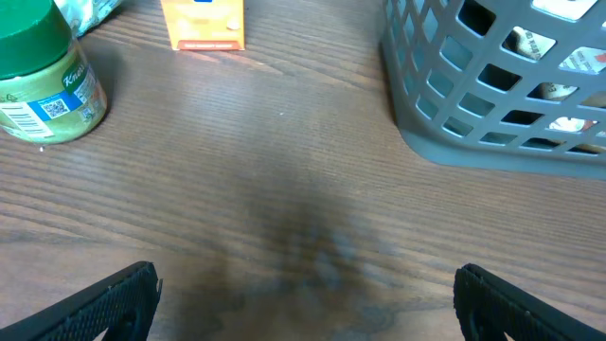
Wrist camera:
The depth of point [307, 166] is 24 cm.
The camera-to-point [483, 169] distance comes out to 26 cm.
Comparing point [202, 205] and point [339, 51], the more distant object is point [339, 51].
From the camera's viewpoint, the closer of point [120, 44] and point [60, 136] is point [60, 136].
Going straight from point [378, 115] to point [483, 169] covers 10 cm.
